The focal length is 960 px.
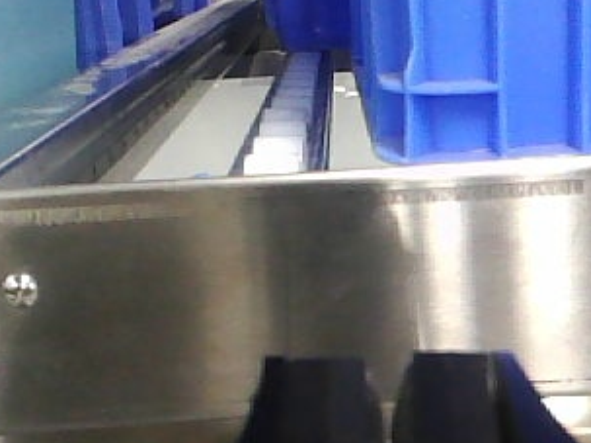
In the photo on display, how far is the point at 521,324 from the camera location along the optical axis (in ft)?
0.836

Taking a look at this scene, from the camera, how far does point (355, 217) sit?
0.821 feet

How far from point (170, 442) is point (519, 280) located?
0.335 ft

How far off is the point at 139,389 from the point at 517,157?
0.450ft

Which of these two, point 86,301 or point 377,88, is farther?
point 377,88

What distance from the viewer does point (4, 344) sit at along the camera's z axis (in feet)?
0.854

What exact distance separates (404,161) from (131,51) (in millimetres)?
329

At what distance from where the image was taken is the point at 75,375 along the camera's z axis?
0.856 feet

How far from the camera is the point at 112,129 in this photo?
0.451 metres

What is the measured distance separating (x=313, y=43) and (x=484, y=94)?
1.462 ft

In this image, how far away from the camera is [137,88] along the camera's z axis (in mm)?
502

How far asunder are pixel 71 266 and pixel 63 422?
4.3 centimetres

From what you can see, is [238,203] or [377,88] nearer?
[238,203]

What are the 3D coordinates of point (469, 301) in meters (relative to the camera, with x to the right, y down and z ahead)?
(0.046, 0.021, 0.256)

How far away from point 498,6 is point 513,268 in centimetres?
8.7

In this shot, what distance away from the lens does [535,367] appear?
0.853 feet

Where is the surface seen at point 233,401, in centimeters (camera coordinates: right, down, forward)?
(-1.6, 4.7, 26.3)

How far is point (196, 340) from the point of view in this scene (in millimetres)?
255

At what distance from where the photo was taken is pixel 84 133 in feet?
1.317

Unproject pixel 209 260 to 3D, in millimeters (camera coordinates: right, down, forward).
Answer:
(-22, 10, 252)
